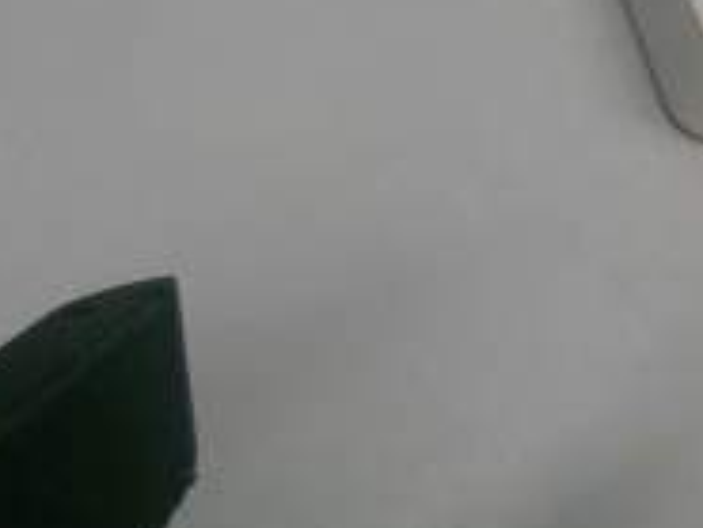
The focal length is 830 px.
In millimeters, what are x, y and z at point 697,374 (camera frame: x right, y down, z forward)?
(80, 26, 181)

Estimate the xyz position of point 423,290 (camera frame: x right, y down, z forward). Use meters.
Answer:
(0.017, 0.006, 0.187)

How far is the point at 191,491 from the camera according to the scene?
155 millimetres

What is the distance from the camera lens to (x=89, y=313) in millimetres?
86

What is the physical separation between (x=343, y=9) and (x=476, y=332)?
11.1cm

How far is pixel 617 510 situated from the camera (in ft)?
0.53

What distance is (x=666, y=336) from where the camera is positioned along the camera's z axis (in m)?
0.19

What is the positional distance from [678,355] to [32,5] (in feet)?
0.60

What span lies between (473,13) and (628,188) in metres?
0.08

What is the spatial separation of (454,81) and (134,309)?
0.16m

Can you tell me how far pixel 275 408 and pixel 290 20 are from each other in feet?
0.39

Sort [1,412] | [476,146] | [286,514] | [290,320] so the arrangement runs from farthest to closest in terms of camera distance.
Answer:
1. [476,146]
2. [290,320]
3. [286,514]
4. [1,412]

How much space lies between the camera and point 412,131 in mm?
216

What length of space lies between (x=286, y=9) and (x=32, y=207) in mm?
91

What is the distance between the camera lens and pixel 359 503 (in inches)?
6.19

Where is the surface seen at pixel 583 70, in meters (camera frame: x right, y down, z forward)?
(0.070, -0.059, 0.240)

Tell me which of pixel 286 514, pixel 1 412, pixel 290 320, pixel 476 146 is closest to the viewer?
pixel 1 412

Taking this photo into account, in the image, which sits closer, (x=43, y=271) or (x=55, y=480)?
(x=55, y=480)

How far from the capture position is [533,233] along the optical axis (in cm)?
20.1

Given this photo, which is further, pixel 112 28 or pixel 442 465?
pixel 112 28

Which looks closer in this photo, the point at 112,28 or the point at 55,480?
the point at 55,480

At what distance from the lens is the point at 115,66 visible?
0.22 m

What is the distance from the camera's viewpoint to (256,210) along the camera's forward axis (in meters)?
0.20
